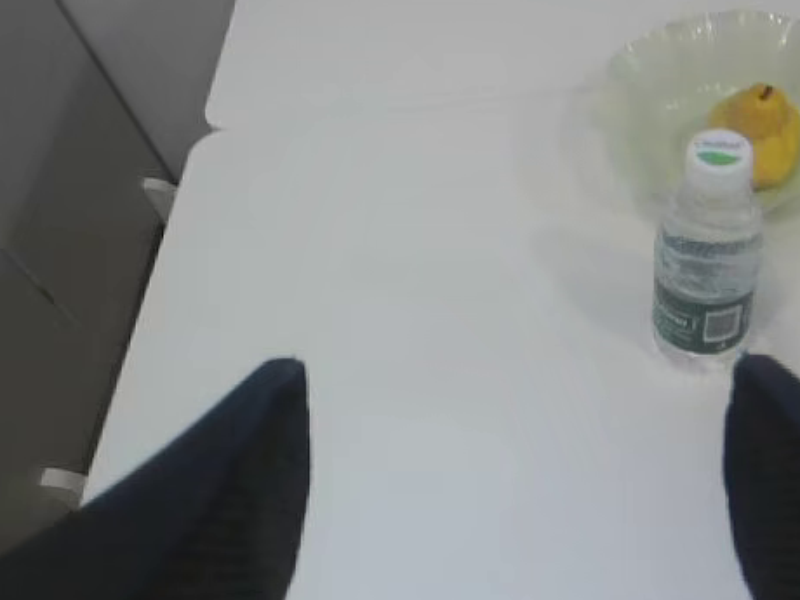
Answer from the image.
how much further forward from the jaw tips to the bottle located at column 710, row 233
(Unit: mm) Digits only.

304

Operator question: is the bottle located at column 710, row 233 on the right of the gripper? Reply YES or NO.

YES

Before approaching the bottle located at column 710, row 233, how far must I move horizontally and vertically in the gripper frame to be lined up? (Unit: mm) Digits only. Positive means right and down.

[104, 105]

